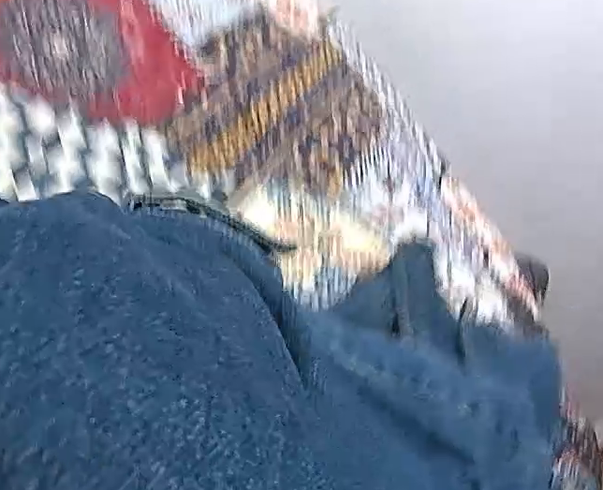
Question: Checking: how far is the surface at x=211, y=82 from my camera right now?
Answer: 1.6 ft

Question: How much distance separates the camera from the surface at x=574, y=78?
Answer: 4.5 ft

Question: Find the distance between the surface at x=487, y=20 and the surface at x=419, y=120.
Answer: 1.1 ft

